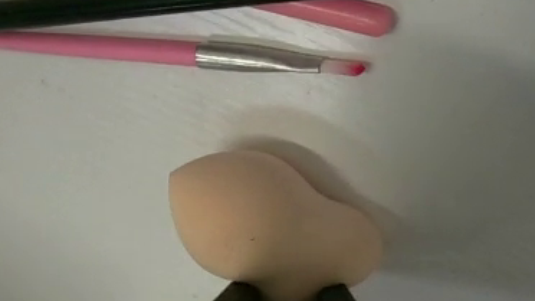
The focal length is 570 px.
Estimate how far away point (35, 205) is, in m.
0.18
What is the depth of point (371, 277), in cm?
15.6
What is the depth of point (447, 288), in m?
0.15
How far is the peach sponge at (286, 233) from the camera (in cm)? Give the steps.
Physical size ≈ 4.3 cm
Edge pixels: (207, 155), (339, 284)
Size in the image = √((339 - 207)² + (284 - 155)²) = 185 px
Depth = focal length × physical size / size in the image = 570 × 4.3 / 185 = 13.2 cm
